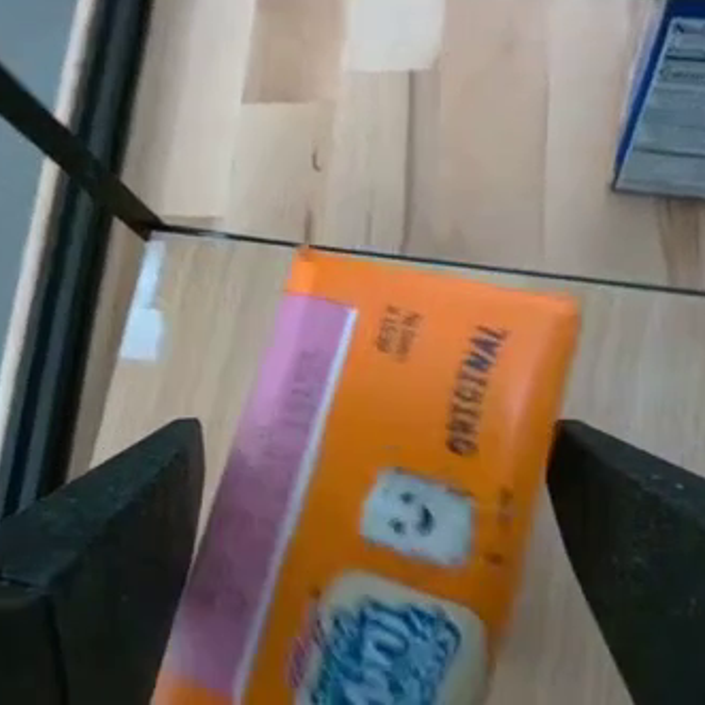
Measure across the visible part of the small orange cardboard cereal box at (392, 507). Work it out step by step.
Real size ~ 4.0 cm
Opposite edges: (229, 463), (523, 543)
Size in the image = sqrt((523 - 229)**2 + (543 - 463)**2) = 305 px
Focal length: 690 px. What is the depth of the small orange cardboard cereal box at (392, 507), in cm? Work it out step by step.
Depth = focal length * real size / size in the image = 690 * 4.0 / 305 = 9.0 cm
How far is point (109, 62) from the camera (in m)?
0.310
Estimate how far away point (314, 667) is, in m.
0.088
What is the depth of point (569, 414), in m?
0.204
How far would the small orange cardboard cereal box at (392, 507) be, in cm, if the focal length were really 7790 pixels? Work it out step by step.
Depth = focal length * real size / size in the image = 7790 * 4.0 / 305 = 102.2 cm
